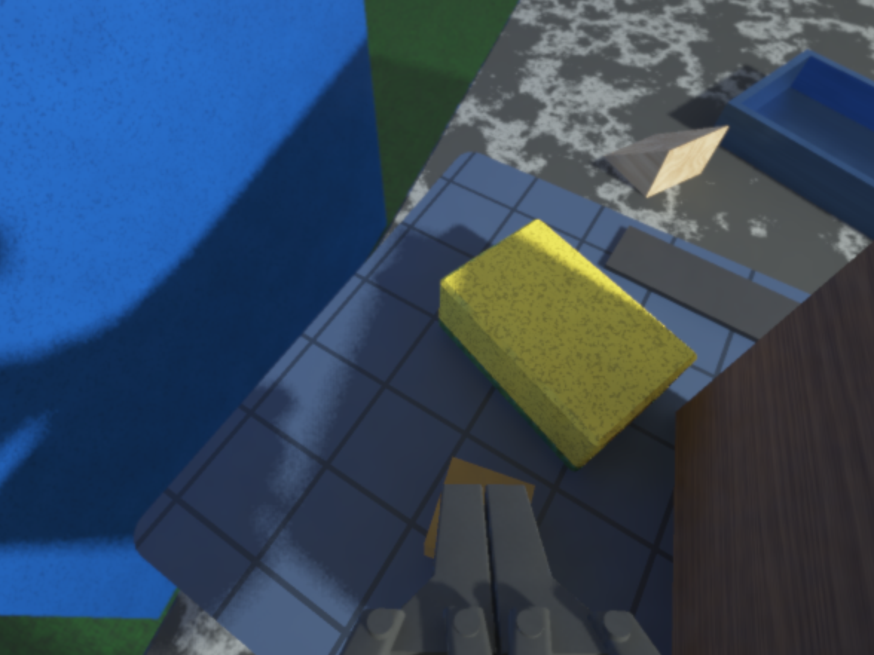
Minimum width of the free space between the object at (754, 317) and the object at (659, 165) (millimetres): 29
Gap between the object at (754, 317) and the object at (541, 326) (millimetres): 31
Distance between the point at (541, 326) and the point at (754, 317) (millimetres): 120
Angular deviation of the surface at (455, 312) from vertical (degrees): 1
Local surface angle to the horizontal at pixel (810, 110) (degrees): 0
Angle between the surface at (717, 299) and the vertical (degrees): 90
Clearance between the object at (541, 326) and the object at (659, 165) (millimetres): 89
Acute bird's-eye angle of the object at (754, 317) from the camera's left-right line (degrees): 34
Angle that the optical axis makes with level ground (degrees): 60
